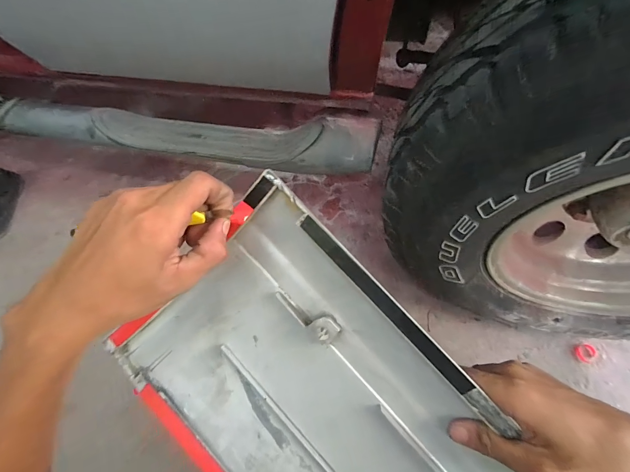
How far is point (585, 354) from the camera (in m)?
0.70
